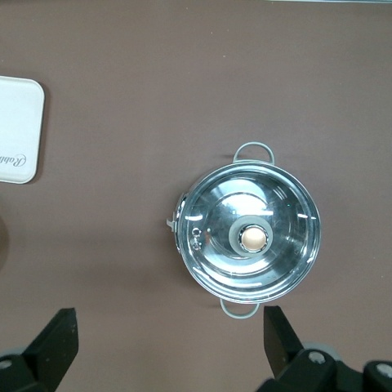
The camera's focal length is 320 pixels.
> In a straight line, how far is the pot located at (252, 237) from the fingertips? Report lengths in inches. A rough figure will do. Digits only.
13
